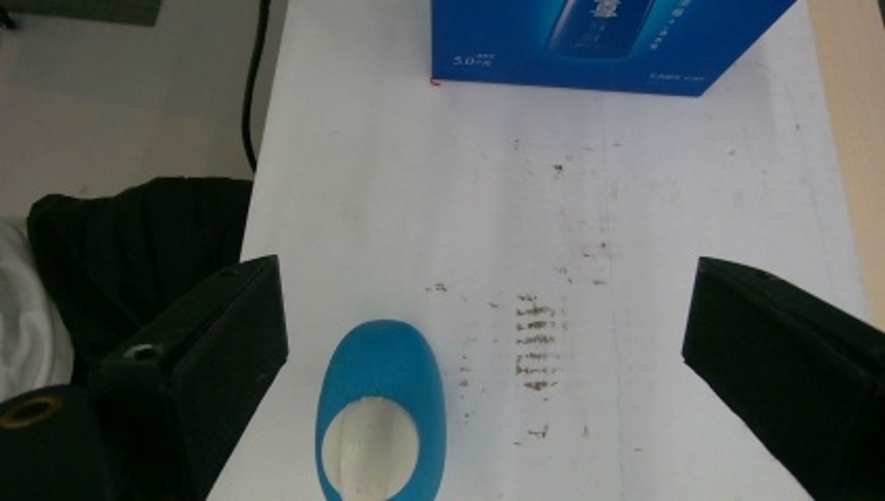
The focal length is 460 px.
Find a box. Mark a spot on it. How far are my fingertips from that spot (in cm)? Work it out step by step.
Where the fingertips would meet: at (477, 276), depth ≈ 11.2 cm
Box: at (616, 42), depth ≈ 34.7 cm
Forward = object depth - fingertip depth = 34.7 - 11.2 = 23.5 cm
Right of the fingertips ≈ 12.6 cm
Down from the fingertips ≈ -16.6 cm
Total distance = √(forward² + right² + down²) = √(23.5² + 12.6² + (-16.6)²) = 31.4 cm
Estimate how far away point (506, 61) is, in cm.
37.9
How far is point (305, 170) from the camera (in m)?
0.385
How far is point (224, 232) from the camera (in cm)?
45.9
